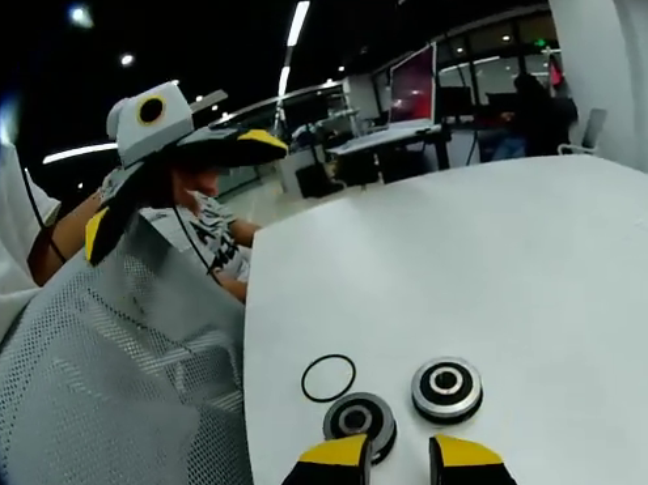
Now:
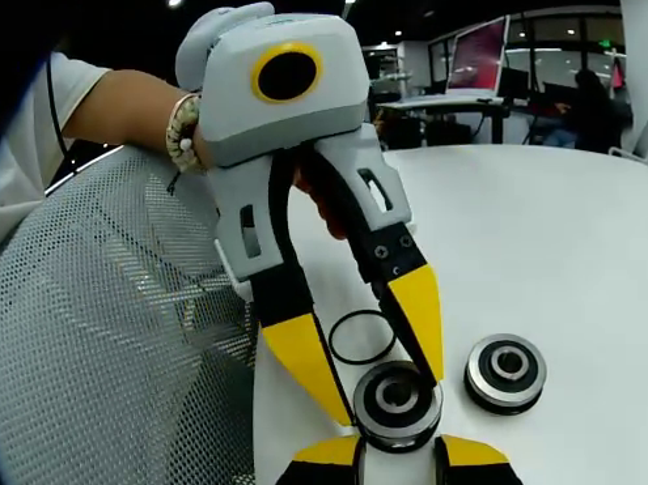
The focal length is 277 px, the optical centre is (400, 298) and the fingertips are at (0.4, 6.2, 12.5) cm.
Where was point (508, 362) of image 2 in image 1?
[445, 381]
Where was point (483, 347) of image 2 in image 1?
[424, 370]
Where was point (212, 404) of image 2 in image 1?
[212, 453]
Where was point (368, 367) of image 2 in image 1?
[332, 403]
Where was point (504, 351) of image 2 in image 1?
[440, 371]
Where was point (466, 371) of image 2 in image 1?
[412, 393]
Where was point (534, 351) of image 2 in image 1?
[469, 366]
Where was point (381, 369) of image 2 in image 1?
[342, 402]
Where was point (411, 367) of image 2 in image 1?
[365, 397]
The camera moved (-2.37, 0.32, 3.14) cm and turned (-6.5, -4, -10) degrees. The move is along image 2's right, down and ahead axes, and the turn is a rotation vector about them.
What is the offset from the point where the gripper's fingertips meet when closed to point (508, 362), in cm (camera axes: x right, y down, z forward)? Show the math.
Match in image 1: (445, 381)
Lens distortion: too large to triangulate
Estimated depth ≈ 13.0 cm
Right of the camera ≈ 5.5 cm
Down from the camera ≈ 3.2 cm
From the fingertips = (right, down, depth) − fingertips = (5.5, 3.2, 13.0) − (0.4, 6.2, 12.5) = (5.1, -3.0, 0.5) cm
Between the fingers? no
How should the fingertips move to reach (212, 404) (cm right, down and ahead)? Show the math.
Match in image 1: (212, 453)
Lens distortion: too large to triangulate
Estimated depth ≈ 13.8 cm
Right of the camera ≈ -12.0 cm
Down from the camera ≈ 6.8 cm
From the fingertips = (right, down, depth) − fingertips = (-12.0, 6.8, 13.8) − (0.4, 6.2, 12.5) = (-12.4, 0.6, 1.3) cm
Between the fingers? no
